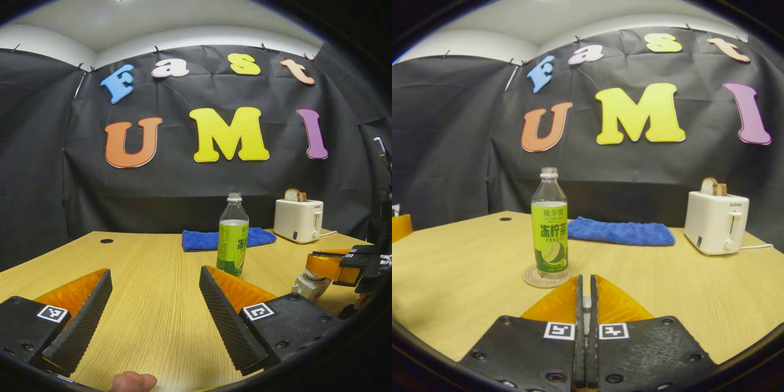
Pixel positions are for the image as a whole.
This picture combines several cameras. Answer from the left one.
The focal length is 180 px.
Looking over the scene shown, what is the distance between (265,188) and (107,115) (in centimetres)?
88.2

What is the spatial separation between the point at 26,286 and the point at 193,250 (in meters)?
0.47

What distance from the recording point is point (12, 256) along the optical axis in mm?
371

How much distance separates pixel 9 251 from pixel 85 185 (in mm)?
526

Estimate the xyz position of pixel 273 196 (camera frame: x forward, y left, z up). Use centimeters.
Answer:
(72.3, -34.6, 0.1)

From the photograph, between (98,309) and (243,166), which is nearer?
(98,309)

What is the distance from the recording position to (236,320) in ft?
0.23

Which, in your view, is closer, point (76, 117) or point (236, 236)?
point (236, 236)

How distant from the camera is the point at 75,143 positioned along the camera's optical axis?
0.70m

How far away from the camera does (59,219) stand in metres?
0.64

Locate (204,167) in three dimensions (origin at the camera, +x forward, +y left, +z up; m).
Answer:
(0.716, -0.038, 0.136)

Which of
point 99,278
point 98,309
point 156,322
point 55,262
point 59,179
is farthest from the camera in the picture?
point 59,179

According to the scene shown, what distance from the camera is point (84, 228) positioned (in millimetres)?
704

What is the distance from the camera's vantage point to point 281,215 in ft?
2.08

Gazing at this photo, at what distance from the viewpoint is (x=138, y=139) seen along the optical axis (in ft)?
2.40

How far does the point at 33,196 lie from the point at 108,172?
392 millimetres

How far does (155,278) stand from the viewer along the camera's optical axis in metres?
0.33
